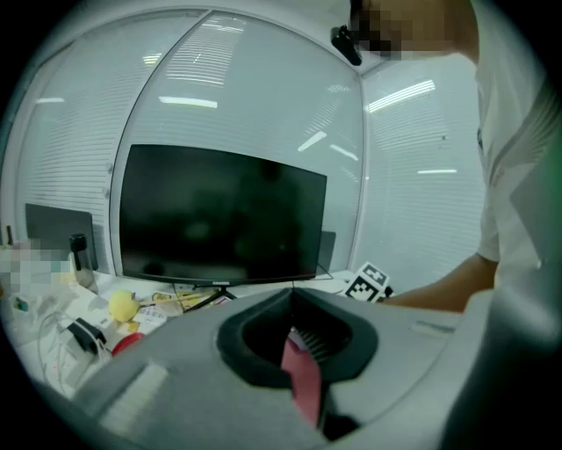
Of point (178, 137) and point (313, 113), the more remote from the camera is point (313, 113).
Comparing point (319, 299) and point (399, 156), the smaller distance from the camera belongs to point (319, 299).
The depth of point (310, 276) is 0.47 metres.
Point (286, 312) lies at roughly 0.09 metres from the camera.
